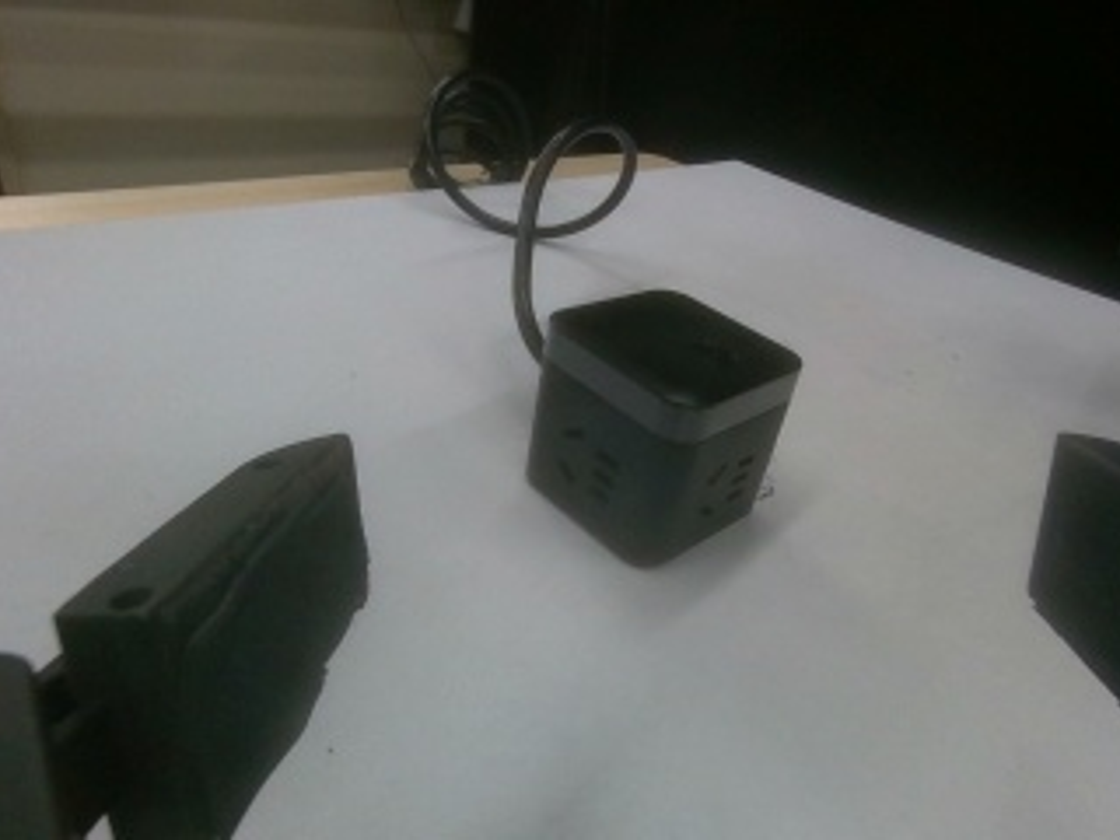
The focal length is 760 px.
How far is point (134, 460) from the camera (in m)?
0.22
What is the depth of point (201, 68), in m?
1.38
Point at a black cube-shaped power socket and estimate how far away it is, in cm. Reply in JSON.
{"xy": [659, 421], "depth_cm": 19.6}
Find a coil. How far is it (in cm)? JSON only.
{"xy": [484, 141], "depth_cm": 54.3}
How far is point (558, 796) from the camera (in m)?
0.16
